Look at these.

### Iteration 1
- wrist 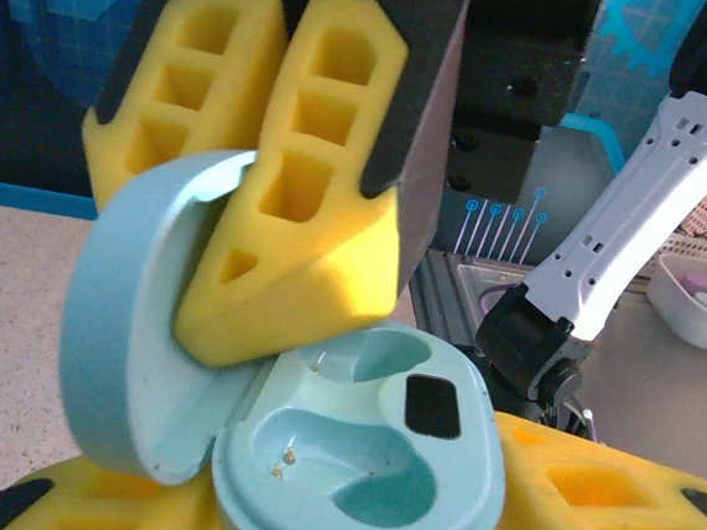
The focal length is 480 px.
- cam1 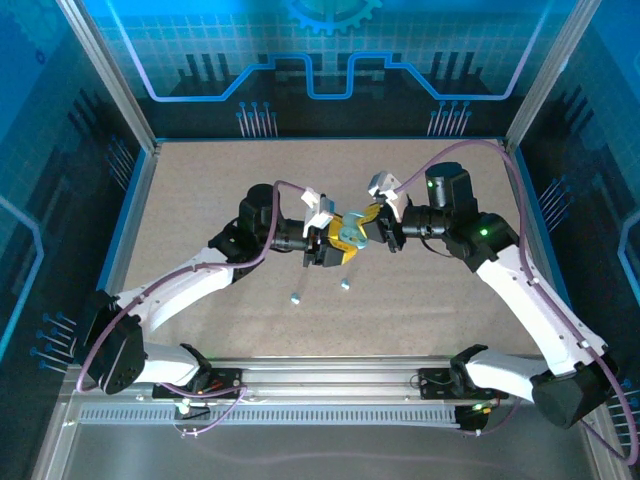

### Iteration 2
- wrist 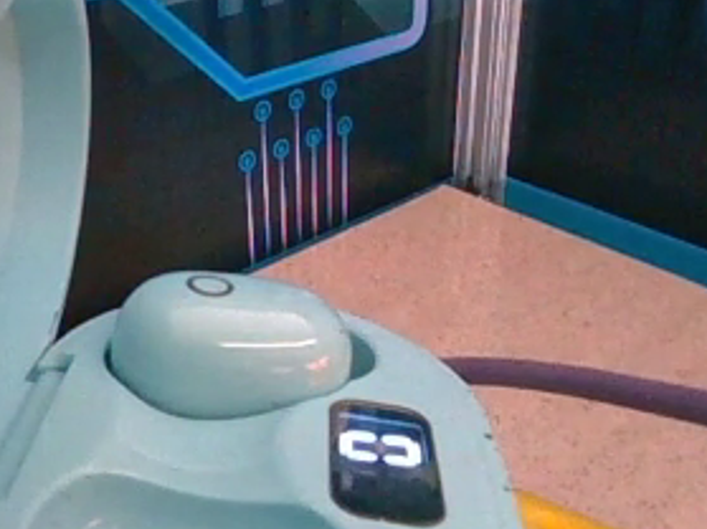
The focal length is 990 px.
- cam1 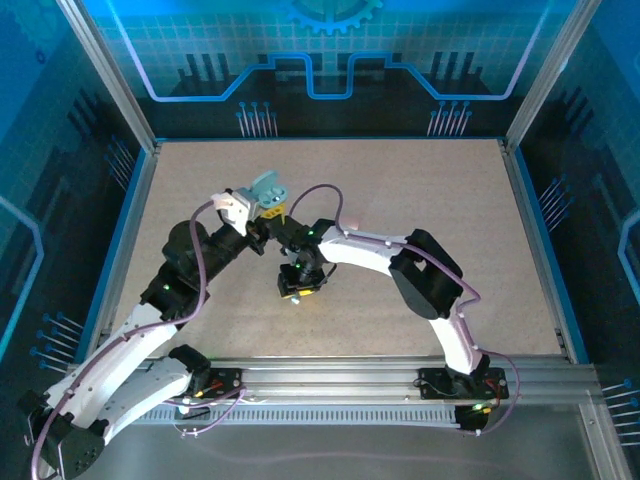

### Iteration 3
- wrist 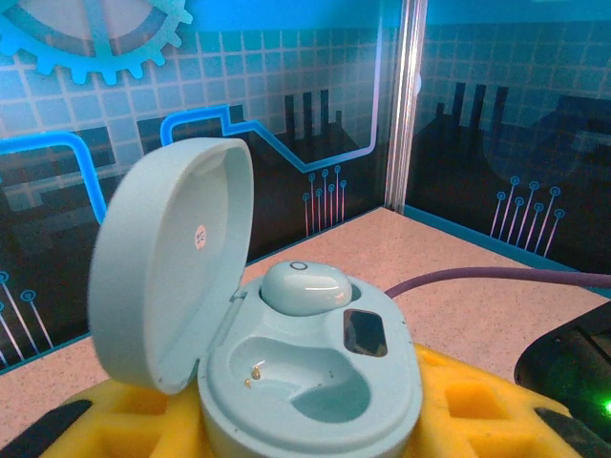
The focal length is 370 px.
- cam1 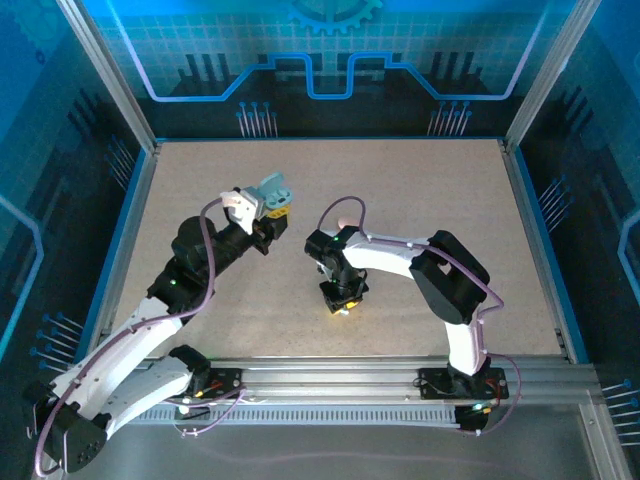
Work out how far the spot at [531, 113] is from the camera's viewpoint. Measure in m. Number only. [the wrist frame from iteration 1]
0.108
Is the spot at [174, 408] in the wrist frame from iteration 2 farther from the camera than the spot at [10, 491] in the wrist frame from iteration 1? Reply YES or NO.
YES.
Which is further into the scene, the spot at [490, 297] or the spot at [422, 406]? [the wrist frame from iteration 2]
spot at [490, 297]
